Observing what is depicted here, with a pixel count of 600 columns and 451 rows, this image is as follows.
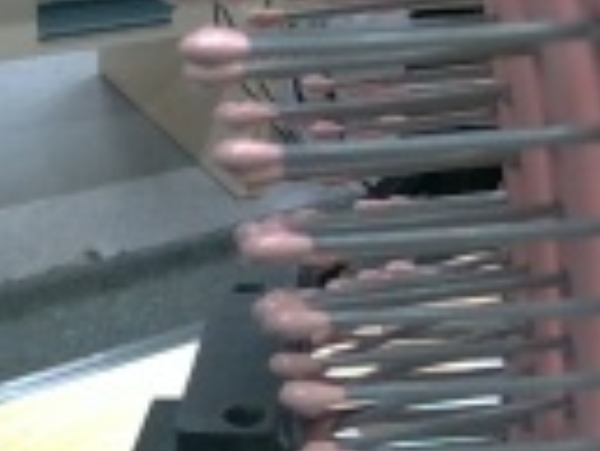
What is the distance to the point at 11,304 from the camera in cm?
152.6

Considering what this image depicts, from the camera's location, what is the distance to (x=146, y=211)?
5.788 feet

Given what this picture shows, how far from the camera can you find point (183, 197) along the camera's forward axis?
181.5 centimetres

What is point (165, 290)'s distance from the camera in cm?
160.5

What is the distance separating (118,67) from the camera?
2.110m

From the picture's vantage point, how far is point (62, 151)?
1901 mm

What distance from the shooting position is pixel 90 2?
1502mm

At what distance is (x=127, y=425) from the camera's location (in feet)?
1.584
